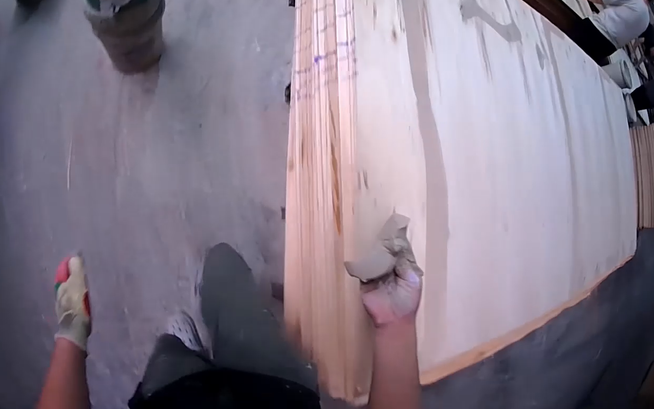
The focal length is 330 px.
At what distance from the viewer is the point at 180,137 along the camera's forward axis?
1210 millimetres

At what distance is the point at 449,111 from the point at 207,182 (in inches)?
37.65

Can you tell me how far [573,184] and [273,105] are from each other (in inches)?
53.04

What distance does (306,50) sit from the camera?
32.91 inches

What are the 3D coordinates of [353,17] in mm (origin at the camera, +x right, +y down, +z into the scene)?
(60, -419, 644)

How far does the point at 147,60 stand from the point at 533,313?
1.74 metres

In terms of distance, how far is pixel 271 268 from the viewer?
137.8cm

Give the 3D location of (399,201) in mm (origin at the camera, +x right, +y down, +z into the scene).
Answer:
(150, -5, 665)

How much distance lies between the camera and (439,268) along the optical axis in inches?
28.12

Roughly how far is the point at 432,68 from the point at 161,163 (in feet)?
3.42

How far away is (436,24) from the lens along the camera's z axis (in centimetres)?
73.5

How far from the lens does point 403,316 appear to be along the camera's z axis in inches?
17.84

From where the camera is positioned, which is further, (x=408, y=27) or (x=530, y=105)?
(x=530, y=105)

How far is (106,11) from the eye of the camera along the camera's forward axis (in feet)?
2.18

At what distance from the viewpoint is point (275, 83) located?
4.654 ft

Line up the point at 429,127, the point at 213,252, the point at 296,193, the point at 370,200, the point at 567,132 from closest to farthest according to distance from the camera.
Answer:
the point at 370,200 < the point at 429,127 < the point at 213,252 < the point at 296,193 < the point at 567,132

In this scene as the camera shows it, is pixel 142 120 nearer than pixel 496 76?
No

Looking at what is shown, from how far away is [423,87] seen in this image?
0.71 m

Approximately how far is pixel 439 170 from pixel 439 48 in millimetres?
327

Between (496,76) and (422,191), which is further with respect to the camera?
(496,76)

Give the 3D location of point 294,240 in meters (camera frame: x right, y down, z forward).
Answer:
(-0.086, 0.096, 0.863)

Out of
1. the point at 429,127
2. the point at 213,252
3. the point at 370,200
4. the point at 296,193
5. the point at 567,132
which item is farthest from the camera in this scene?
the point at 567,132

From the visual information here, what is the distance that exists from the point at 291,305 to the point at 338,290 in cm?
26.1
